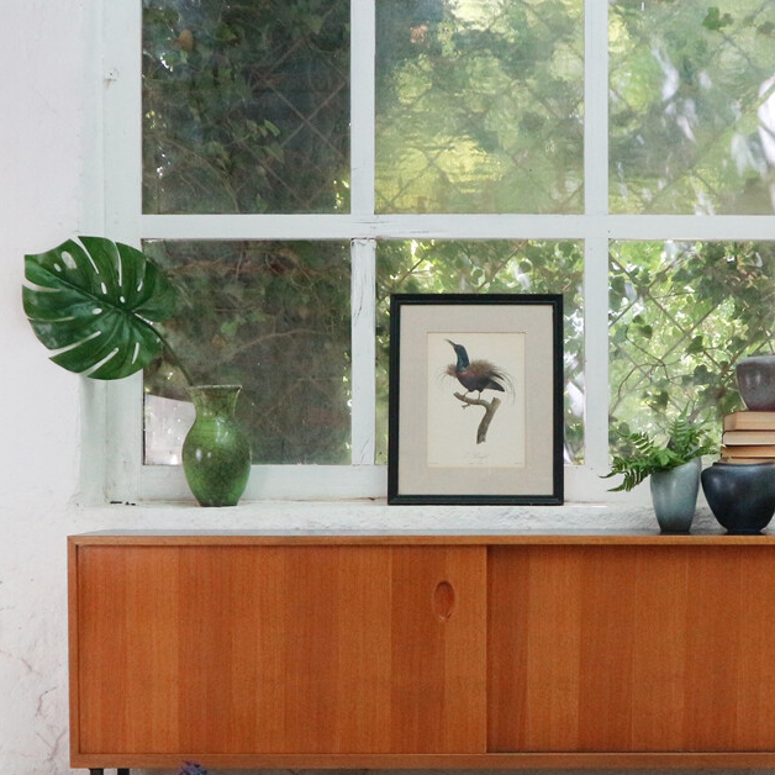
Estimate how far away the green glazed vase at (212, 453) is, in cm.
333.4
